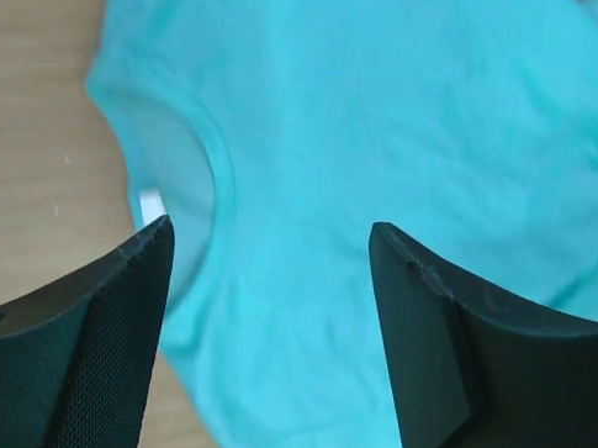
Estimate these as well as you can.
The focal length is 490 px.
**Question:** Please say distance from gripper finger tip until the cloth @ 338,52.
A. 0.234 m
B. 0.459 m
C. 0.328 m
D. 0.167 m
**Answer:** A. 0.234 m

